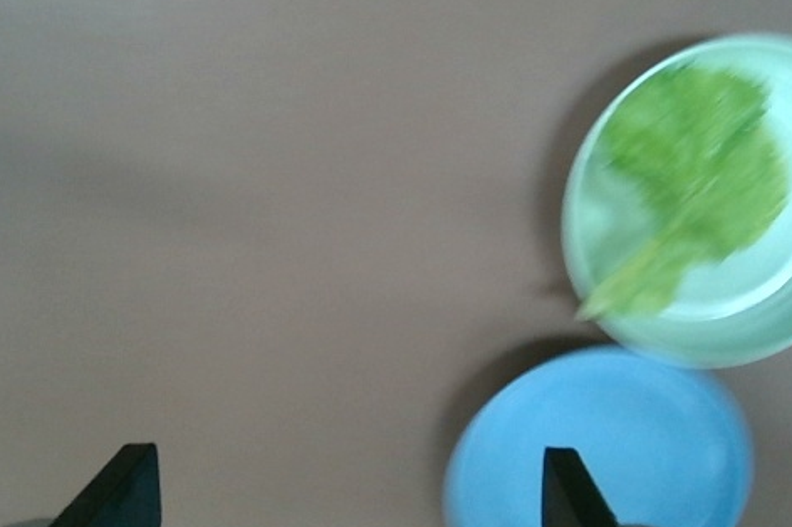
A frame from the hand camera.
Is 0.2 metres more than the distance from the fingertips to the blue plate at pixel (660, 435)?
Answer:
no
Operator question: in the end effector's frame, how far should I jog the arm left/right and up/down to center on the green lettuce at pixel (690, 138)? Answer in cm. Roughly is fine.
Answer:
Move 19 centimetres right and 10 centimetres up.
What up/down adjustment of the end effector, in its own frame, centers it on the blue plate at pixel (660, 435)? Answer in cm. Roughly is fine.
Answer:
Move the gripper 10 centimetres down.
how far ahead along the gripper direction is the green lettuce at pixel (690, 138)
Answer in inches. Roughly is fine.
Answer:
Still 9 inches.
